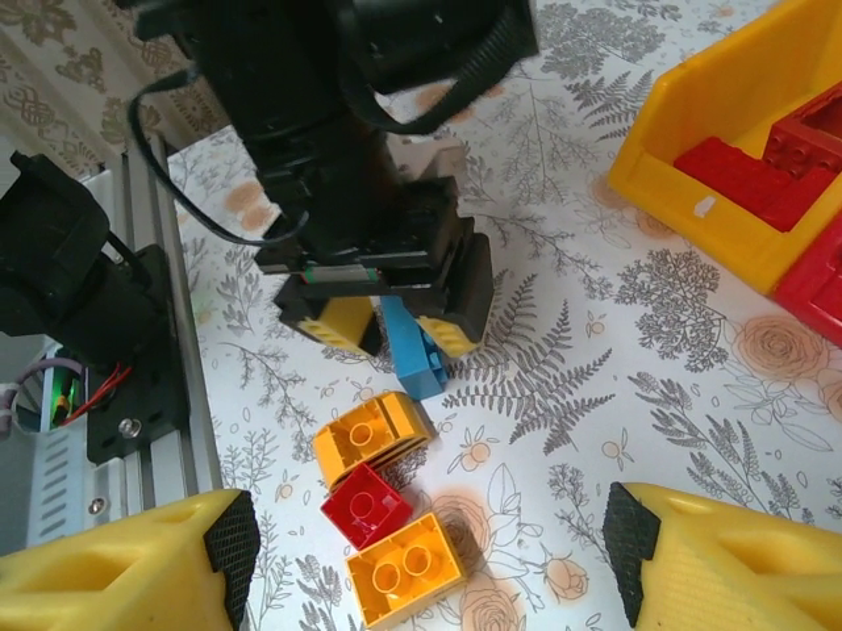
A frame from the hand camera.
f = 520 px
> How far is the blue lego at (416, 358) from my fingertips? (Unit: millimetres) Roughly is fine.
approx. 192 millimetres
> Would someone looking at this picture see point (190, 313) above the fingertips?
yes
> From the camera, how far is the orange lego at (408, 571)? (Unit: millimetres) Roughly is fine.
approx. 231 millimetres
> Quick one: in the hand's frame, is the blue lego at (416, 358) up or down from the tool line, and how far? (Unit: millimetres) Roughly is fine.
70 millimetres down
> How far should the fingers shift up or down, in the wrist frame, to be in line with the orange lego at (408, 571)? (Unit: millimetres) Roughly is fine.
131 millimetres down
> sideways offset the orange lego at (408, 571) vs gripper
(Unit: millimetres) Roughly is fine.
8 millimetres to the left
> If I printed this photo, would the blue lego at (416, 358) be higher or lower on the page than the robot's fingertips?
higher
